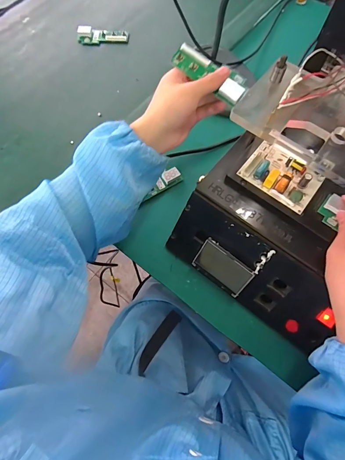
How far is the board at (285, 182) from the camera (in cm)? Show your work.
Endpoints: (250, 155), (314, 196)
Real size ~ 9.0 cm
Apparent size = sqrt((314 - 250)**2 + (196 - 155)**2) = 76 px
Focal length ~ 290 px
Depth = focal length * real size / apparent size = 290 * 9.0 / 76 = 34.3 cm
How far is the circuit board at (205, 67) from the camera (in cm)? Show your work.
Endpoints: (177, 51), (242, 96)
Real size ~ 9.7 cm
Apparent size = sqrt((242 - 177)**2 + (96 - 51)**2) = 79 px
Depth = focal length * real size / apparent size = 290 * 9.7 / 79 = 35.6 cm
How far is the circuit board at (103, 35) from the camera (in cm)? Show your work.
Endpoints: (77, 35), (129, 37)
Real size ~ 10.4 cm
Apparent size = sqrt((129 - 77)**2 + (37 - 35)**2) = 52 px
Depth = focal length * real size / apparent size = 290 * 10.4 / 52 = 58.0 cm
